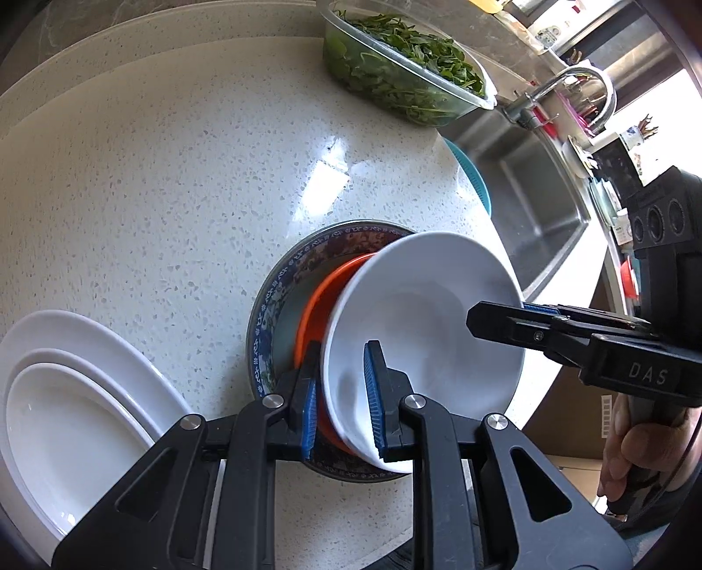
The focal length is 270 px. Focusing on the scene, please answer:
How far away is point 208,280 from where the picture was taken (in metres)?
0.169

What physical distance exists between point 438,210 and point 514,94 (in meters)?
0.880

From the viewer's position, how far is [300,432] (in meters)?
0.070

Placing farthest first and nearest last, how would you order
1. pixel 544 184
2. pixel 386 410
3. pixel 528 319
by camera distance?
pixel 544 184 → pixel 528 319 → pixel 386 410

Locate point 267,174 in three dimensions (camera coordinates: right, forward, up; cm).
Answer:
(-6.7, 20.7, 10.0)

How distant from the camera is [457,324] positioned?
0.163 metres

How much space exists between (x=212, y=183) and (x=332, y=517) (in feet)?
0.946

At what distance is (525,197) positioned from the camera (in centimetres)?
83.5

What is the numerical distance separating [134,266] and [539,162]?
114.0 centimetres

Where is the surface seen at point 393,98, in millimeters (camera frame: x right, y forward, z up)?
(58, 264, 237)

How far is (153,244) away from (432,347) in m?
0.209

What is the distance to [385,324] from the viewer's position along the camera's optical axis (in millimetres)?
155

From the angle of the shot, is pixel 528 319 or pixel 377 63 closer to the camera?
pixel 528 319

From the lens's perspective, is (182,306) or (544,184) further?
(544,184)

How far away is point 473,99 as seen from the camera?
0.761ft

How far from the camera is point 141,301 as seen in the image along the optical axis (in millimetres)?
144

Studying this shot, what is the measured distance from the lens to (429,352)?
6.46 inches

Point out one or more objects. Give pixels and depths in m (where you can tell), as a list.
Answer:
- speckled white counter (176, 176): 0.175 m
- blue-patterned bowl (281, 285)
- orange bowl (318, 303): 0.140 m
- white bowl (421, 333): 0.163 m
- steel sink (527, 189): 0.816 m
